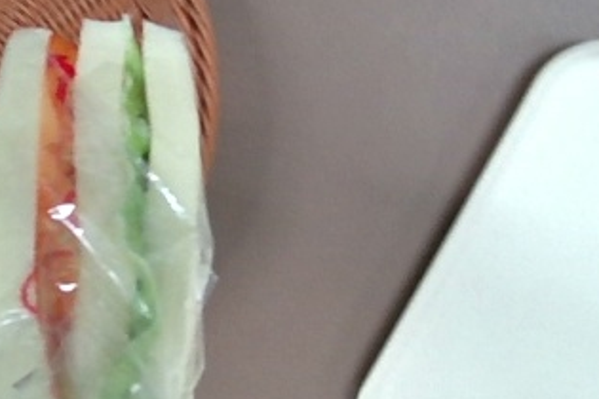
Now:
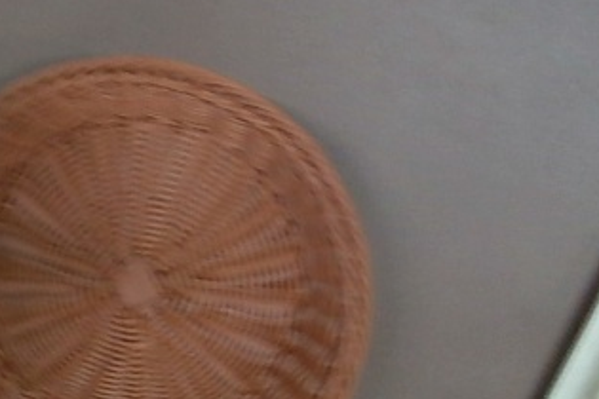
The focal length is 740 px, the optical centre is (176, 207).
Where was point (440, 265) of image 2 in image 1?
[322, 81]
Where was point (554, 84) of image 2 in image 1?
out of view
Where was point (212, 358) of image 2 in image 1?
hidden
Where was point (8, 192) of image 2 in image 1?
out of view
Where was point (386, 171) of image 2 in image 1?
out of view
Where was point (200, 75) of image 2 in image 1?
out of view
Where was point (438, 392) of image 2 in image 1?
[315, 238]
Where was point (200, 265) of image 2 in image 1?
hidden
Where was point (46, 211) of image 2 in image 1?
out of view
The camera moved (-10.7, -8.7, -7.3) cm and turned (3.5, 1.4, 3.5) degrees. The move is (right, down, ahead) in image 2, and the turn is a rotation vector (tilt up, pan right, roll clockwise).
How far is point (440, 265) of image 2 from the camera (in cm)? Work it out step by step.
Match in image 1: (322, 81)
Lens distortion: small
With the camera's turn undone = (322, 81) rotated by (-3.5, -1.4, -3.5) degrees = (296, 120)
Shift in y = 120 − 265 = -145 px
Pixels from centre = 120 − 207 = -87 px
Depth = (focal length × move down − pixels from centre × move ahead) / shift = (740 × (-8.7) − (-87) × (-7.3)) / (-145) = (-6438 − 635.1) / (-145) = -7073.1 / (-145) = 48.8 cm
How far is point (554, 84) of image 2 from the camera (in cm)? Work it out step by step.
Match in image 1: out of view, so can't triangulate
Depth by eye ≈ 45.7 cm
